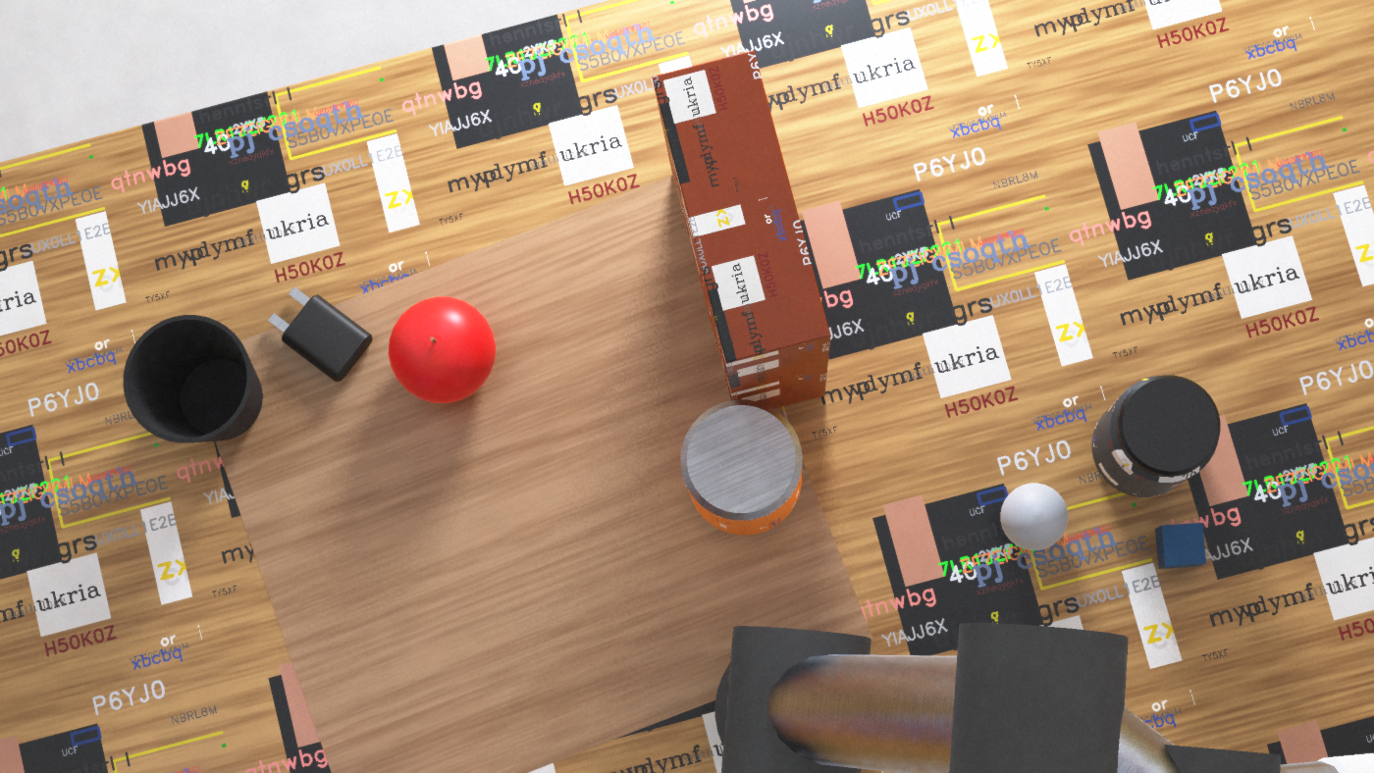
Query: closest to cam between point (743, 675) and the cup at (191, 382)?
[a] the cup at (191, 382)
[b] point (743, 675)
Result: [b]
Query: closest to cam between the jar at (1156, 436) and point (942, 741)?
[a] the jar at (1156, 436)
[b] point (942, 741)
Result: [b]
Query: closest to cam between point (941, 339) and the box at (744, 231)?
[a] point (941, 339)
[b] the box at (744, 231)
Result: [b]
